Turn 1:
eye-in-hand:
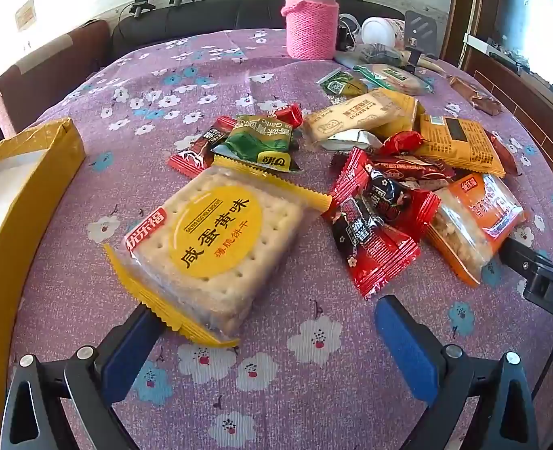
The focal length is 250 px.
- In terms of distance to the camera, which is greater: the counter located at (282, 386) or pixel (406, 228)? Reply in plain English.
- Pixel (406, 228), it's more distant.
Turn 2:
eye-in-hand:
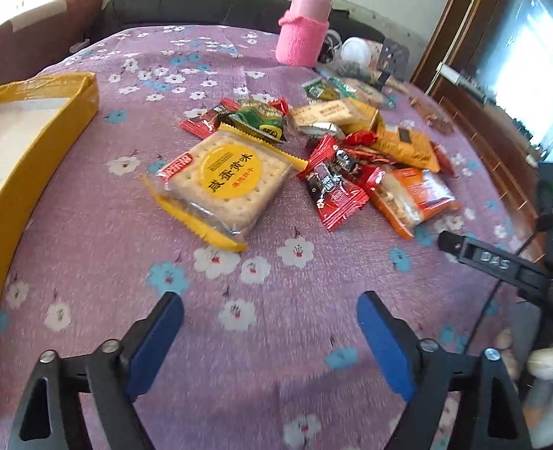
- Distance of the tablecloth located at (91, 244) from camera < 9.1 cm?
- No.
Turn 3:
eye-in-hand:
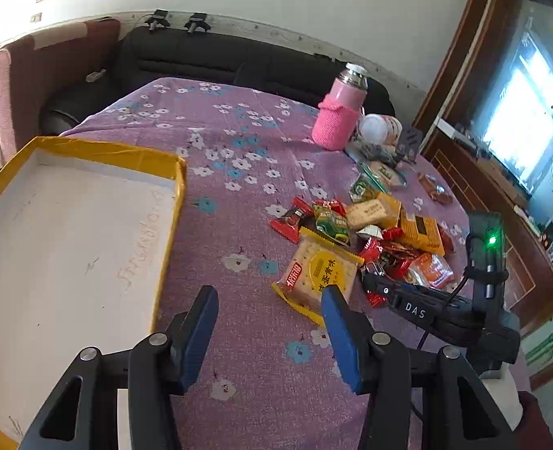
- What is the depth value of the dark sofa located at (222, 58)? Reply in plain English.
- 117.7 cm.
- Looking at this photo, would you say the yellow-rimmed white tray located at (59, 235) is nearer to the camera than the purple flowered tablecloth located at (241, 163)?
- Yes.
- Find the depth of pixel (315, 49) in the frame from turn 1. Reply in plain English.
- It's 29.6 cm away.
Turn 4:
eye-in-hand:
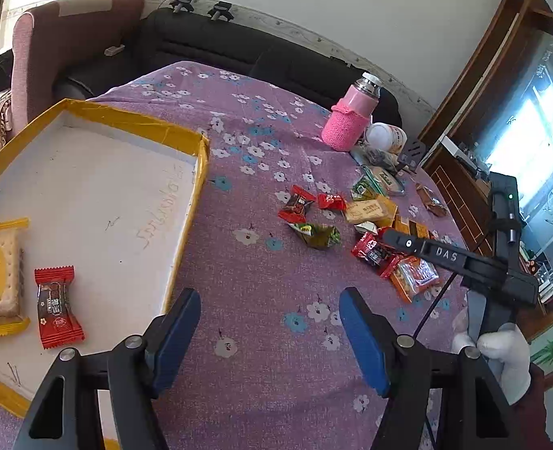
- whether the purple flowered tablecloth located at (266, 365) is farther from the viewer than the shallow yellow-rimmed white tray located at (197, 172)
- No.
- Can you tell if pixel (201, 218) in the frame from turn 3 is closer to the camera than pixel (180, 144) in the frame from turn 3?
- Yes.
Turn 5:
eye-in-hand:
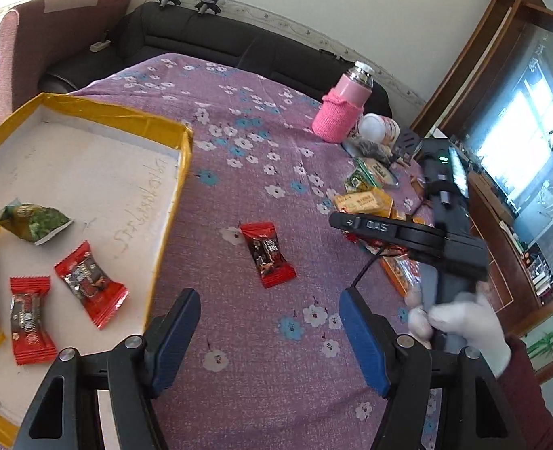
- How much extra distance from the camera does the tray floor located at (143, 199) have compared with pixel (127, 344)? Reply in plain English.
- About 14.4 cm further away.
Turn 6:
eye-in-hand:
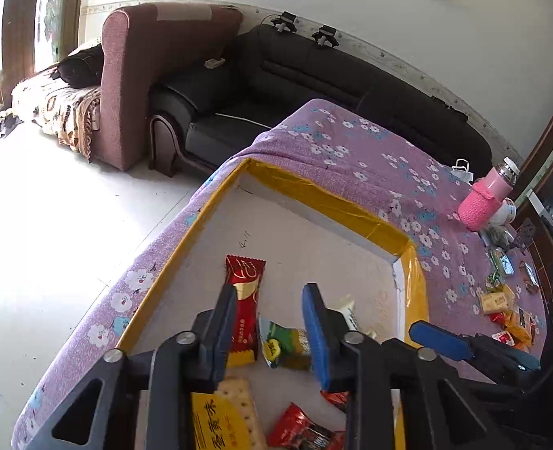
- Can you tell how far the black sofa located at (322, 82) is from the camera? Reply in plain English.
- 124.3 cm from the camera.
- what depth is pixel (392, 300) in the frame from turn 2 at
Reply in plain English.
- 15.3 cm.
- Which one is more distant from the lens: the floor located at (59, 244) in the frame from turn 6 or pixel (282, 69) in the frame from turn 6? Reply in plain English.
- I think pixel (282, 69) in the frame from turn 6.
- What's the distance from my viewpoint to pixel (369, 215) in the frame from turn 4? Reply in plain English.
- 35.7 cm or so.
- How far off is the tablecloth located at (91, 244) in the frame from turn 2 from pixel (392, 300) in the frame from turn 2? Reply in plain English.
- Straight line: 19.8 cm.
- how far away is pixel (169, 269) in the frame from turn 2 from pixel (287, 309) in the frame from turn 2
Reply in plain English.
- 7.0 cm
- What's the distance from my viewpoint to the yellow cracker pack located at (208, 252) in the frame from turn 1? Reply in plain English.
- It's roughly 10.7 cm from the lens.
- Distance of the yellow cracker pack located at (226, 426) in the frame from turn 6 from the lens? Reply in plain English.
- The depth is 11.4 cm.
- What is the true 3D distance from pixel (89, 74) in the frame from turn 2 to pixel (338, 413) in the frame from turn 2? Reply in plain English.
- Estimated: 34.1 cm.
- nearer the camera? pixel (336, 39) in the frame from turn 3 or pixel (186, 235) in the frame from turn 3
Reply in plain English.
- Pixel (186, 235) in the frame from turn 3 is the nearer one.
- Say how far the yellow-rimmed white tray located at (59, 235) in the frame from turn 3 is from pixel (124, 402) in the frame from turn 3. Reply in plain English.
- ~16.5 cm
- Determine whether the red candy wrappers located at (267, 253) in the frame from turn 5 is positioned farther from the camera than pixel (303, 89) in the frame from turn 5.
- No.
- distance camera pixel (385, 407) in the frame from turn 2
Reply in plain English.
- Approximately 10.6 cm.
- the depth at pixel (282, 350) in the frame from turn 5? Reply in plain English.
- Its depth is about 18.3 cm.
